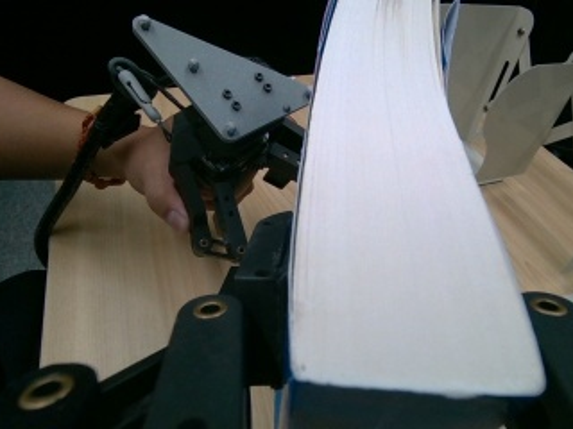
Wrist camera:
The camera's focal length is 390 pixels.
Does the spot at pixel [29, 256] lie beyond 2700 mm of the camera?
No
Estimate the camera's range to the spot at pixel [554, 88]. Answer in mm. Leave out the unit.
346
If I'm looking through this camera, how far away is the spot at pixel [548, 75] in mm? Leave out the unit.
333
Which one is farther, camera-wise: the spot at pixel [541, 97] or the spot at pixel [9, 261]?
spot at pixel [9, 261]
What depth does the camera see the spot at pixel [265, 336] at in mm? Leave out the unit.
80
